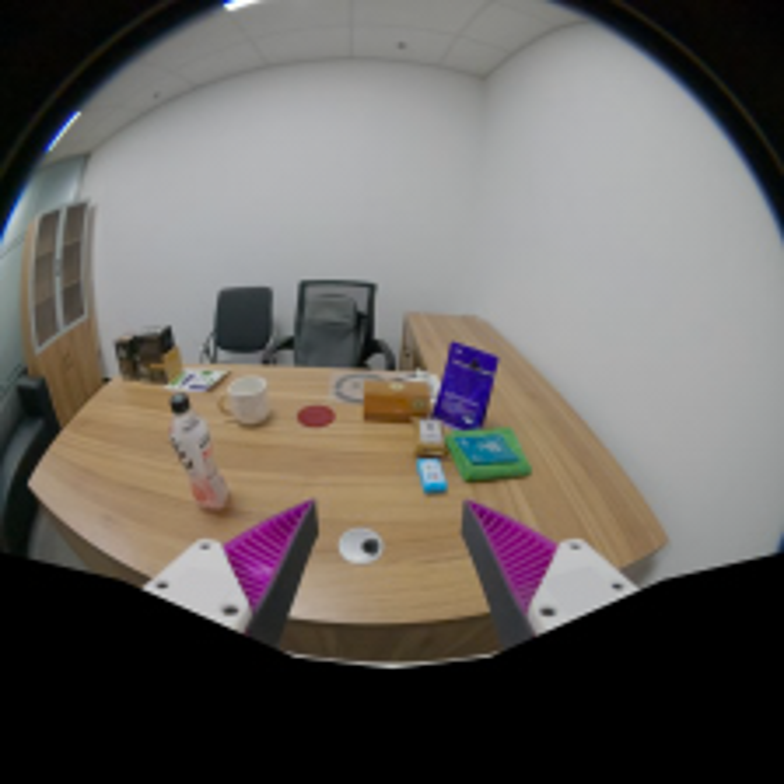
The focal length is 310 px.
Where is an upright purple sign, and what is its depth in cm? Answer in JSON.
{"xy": [467, 386], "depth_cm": 68.6}
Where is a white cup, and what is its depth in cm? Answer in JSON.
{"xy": [246, 404], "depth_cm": 60.7}
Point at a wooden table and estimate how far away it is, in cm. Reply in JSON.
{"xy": [351, 467], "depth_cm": 57.7}
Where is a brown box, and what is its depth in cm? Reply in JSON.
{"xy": [390, 397], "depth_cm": 68.6}
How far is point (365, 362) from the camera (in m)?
1.654
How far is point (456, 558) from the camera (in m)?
0.412
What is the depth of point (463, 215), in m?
1.683
